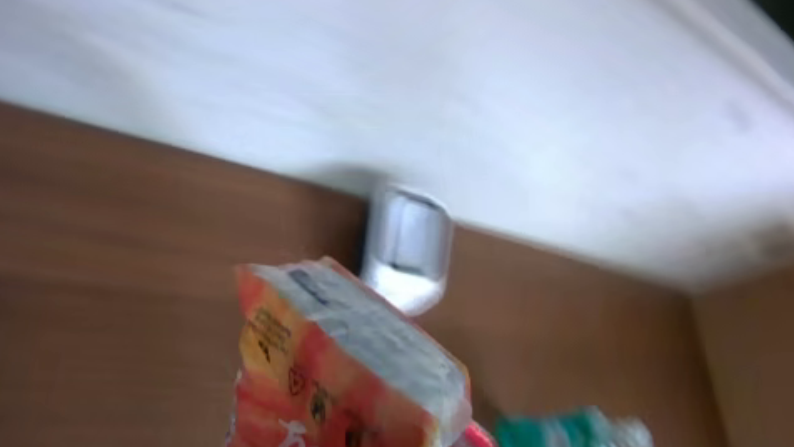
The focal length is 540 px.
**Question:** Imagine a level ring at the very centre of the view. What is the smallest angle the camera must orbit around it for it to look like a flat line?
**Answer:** 44°

